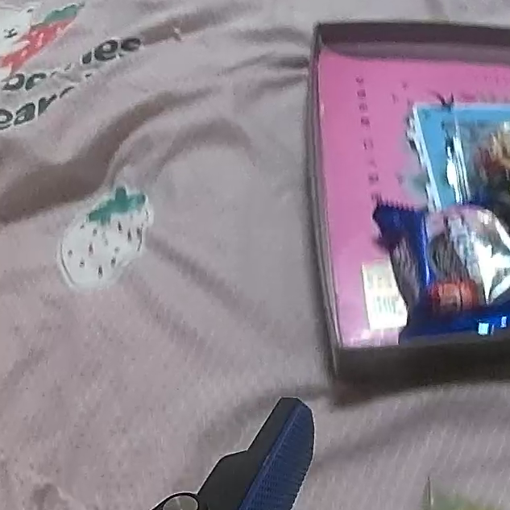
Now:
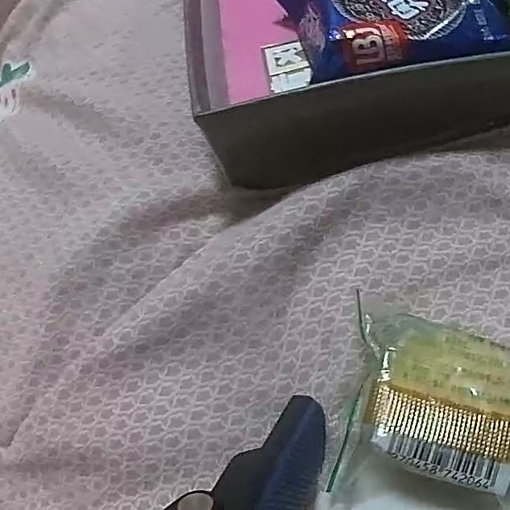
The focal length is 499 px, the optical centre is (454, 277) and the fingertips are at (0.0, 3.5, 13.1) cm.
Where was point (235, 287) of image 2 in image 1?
[341, 457]
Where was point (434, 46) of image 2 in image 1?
[495, 309]
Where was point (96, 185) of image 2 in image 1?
[233, 358]
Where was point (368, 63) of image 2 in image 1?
[449, 315]
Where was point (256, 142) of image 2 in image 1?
[366, 366]
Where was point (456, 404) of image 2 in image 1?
out of view
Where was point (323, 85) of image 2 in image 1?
[424, 341]
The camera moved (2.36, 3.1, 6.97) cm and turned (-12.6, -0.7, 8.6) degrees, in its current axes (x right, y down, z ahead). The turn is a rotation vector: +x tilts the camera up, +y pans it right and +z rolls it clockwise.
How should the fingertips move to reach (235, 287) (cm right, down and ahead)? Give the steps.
Match in image 1: (341, 457)
Lens distortion: significant, but it mostly cancels in the depth
Without the rotation = (341, 457) rotated by (12.6, 0.7, -8.6) degrees = (372, 354)
Shift in x = 372 - 235 = 137 px
Pixels from centre = 372 - 454 = -82 px
Depth = (focal length * move right - pixels from centre * move ahead) / shift = (499 * 2.36 - (-82) * 6.97) / 137 = (1177.64 - (-571.54)) / 137 = 1749.18 / 137 = 12.8 cm
Right of the camera ~ -6.0 cm
Down from the camera ~ 0.3 cm
Offset = (right, down, depth) - fingertips = (-6.0, 0.3, 12.8) - (0.0, 3.5, 13.1) = (-6.0, -3.2, -0.3) cm
Between the fingers? no
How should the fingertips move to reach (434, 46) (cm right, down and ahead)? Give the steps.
Match in image 1: (495, 309)
Lens distortion: too large to triangulate
Depth by eye ~ 13.3 cm
Right of the camera ~ -0.6 cm
Down from the camera ~ -6.7 cm
Offset = (right, down, depth) - fingertips = (-0.6, -6.7, 13.3) - (0.0, 3.5, 13.1) = (-0.6, -10.2, 0.2) cm
Between the fingers? no
